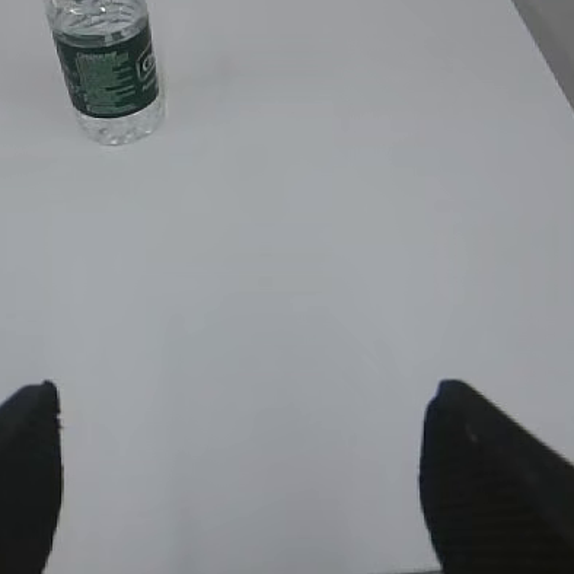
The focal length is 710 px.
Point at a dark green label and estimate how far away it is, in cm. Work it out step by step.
Location: (107, 73)
Opposite edges: (65, 78), (155, 68)
Size in pixels = sqrt((155 - 65)^2 + (78 - 68)^2) = 91 px
Actual size ≈ 5.6 cm
Depth = focal length * actual size / size in pixels = 710 * 5.6 / 91 = 43.7 cm
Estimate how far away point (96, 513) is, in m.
0.324
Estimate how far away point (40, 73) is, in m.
0.526
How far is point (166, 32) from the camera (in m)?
0.555
